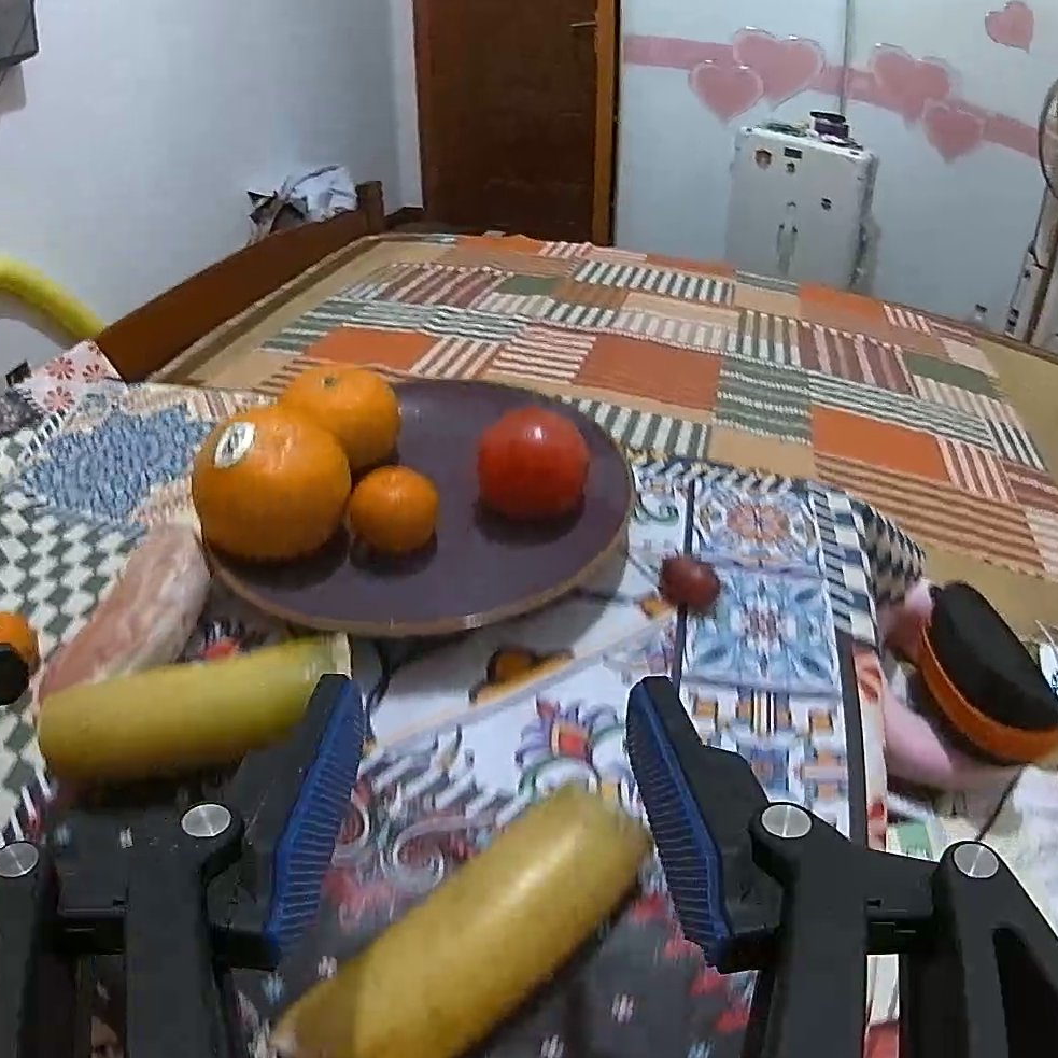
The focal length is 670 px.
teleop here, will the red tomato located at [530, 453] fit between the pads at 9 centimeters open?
yes

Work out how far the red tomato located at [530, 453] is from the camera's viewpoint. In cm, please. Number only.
27.3

